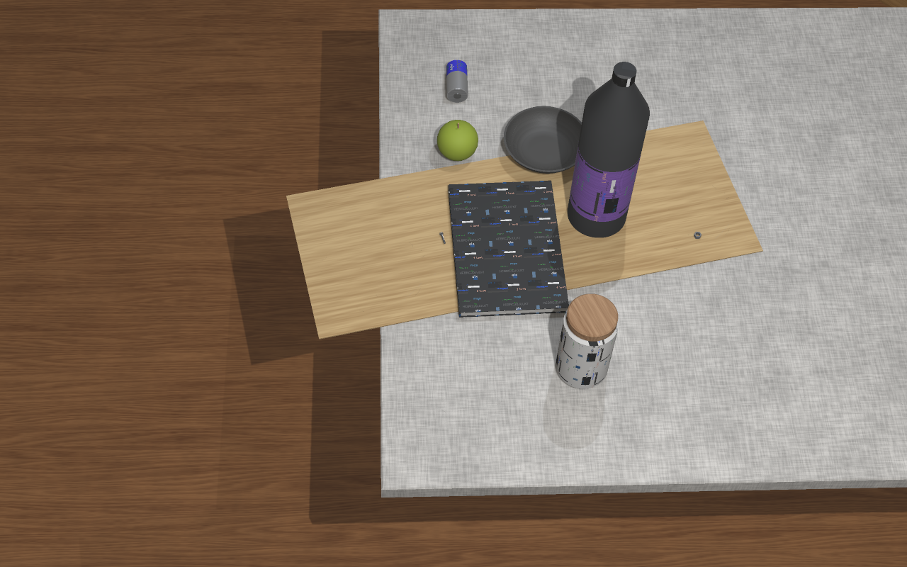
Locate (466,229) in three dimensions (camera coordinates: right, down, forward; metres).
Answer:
(0.019, -0.078, 1.950)

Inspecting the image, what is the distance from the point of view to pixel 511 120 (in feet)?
6.710

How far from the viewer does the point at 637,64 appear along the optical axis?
216.1 cm

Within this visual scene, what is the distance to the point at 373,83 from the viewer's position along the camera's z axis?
126.00 inches

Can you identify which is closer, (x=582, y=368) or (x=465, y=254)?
(x=582, y=368)

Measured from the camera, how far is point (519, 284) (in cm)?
190.0

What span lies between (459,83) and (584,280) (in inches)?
15.34

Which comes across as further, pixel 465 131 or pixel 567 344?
pixel 465 131

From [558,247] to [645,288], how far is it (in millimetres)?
138

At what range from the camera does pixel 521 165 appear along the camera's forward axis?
6.568 ft

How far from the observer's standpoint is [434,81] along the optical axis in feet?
6.983

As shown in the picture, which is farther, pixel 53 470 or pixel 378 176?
pixel 378 176

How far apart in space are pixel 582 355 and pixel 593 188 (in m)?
0.261

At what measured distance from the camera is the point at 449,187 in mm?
1993

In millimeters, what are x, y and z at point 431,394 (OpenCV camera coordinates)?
(-29, 150, 1815)

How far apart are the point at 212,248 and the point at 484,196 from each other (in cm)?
109.9

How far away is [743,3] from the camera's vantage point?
3.384 meters
